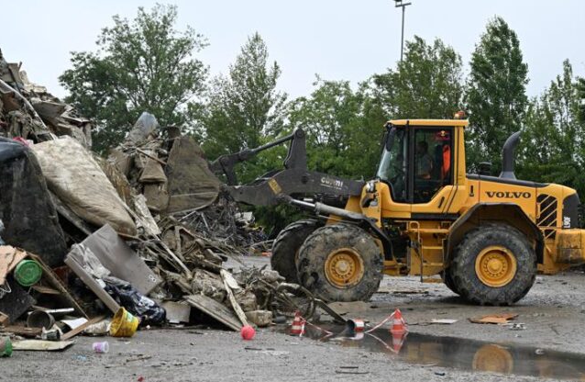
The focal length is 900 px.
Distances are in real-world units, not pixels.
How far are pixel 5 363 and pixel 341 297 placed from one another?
6822 mm

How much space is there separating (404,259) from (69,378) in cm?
858

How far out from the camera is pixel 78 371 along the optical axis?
7899 millimetres

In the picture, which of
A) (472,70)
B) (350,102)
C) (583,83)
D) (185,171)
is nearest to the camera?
(185,171)

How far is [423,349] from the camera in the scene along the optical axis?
10341mm

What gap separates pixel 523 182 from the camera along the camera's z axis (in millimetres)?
15603

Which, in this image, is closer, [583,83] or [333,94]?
[583,83]

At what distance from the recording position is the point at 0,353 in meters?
8.31

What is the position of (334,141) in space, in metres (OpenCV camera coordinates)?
(2.07, -2.43, 44.77)

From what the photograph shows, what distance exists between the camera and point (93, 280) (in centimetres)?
1078

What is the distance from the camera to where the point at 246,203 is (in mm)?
14986

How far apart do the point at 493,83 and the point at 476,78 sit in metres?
0.80

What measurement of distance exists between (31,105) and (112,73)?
45.7 m

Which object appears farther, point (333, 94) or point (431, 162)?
point (333, 94)

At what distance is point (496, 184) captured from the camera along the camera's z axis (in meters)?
15.2

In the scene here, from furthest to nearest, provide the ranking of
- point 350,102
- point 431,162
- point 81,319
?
point 350,102
point 431,162
point 81,319

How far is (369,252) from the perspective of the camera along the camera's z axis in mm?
14088

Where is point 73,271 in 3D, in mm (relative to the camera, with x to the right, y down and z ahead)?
(-2644, 970, 10901)

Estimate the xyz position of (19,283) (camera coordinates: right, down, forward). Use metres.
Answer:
(-3.04, 1.03, 10.05)

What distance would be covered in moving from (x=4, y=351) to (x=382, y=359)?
376 centimetres

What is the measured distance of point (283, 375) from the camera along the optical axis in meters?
8.16

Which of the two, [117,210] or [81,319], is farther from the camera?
[117,210]

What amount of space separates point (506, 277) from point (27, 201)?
7.64 m
